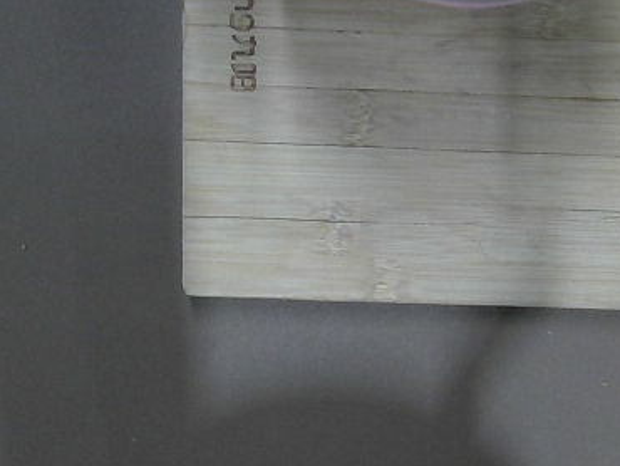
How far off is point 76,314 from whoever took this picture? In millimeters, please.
It's roughly 337 millimeters from the lens.
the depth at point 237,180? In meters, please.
Close to 0.314 meters.
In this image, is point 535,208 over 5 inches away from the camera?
Yes
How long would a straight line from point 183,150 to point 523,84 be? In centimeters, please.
Roughly 13.8 centimeters.
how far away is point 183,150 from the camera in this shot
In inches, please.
Estimated at 12.3 inches.
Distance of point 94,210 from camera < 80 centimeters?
Yes
